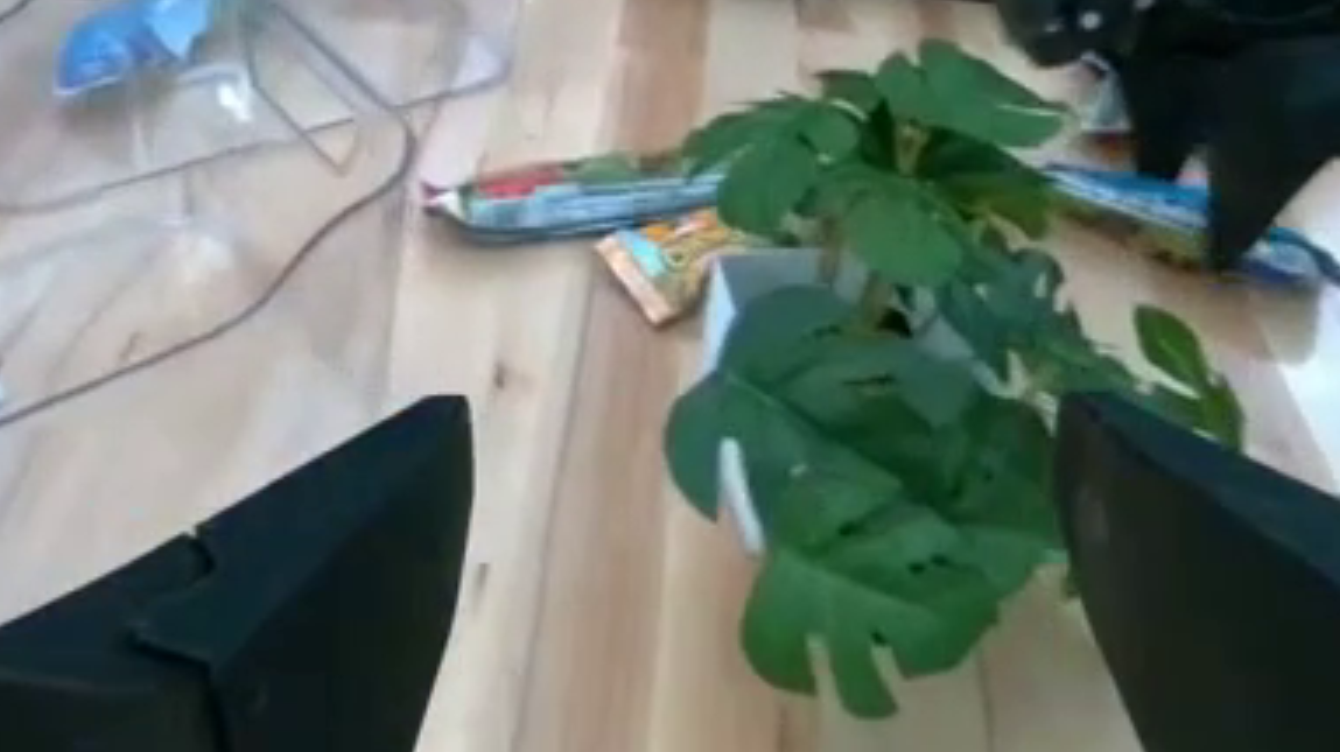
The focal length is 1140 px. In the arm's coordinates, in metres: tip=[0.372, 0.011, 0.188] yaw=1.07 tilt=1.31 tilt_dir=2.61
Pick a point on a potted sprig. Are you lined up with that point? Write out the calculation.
Potted sprig: pixel (858, 428)
Spot straight below the gripper: below the picture
Error right in the picture ≈ 0.040 m
Error up in the picture ≈ 0.096 m
Picture right, in the arm's axes = (cos(yaw), sin(yaw)) = (cos(1.07), sin(1.07)) = (0.480, 0.877)
Picture up, in the arm's axes = (-sin(yaw), cos(yaw)) = (-0.877, 0.480)
Move = error right × picture right + error up × picture up = 0.040 × (0.480, 0.877) + 0.096 × (-0.877, 0.480) = (-0.065, 0.081) m
Goal = tip + move = (0.372, 0.011) + (-0.065, 0.081) = (0.307, 0.092) m
Length of the move = √((-0.065)² + 0.081²) = 0.104 m
Lined up (within 0.02 m)? 0.104 ≥ 0.02, so no
